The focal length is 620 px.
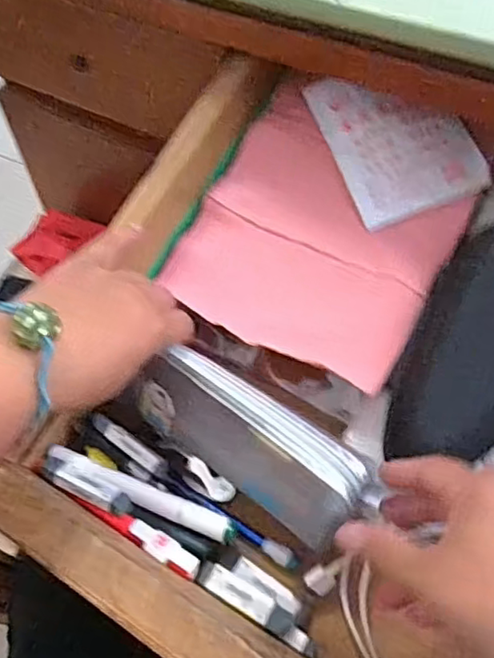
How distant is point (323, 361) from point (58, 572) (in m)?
0.21

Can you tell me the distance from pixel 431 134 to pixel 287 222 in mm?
124

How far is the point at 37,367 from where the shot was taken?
11.84 inches

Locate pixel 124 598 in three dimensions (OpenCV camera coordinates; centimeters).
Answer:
(-6.5, 14.3, 32.3)

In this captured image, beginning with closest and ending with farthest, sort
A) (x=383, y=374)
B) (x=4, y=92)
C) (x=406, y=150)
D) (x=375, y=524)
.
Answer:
(x=375, y=524), (x=383, y=374), (x=406, y=150), (x=4, y=92)

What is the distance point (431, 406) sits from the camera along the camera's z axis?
386 mm

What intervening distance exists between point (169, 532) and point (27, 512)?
95 millimetres

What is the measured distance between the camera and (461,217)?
44.3cm

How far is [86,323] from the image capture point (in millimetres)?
328

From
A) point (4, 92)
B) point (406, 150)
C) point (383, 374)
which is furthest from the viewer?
point (4, 92)

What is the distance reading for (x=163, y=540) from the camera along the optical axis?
1.299ft

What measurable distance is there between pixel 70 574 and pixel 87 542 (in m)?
0.02

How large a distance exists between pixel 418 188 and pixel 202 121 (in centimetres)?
16.5

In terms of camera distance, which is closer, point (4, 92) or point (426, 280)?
point (426, 280)

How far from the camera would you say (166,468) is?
427 millimetres

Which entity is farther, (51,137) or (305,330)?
(51,137)

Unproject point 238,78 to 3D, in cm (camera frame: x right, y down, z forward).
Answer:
(-0.7, -18.6, 45.6)

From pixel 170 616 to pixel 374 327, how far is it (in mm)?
227

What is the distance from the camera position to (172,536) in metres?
0.40

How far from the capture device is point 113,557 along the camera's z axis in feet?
1.10

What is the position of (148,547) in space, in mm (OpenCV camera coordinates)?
(-63, 139, 391)

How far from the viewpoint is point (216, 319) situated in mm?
442

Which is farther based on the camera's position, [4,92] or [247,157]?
[4,92]
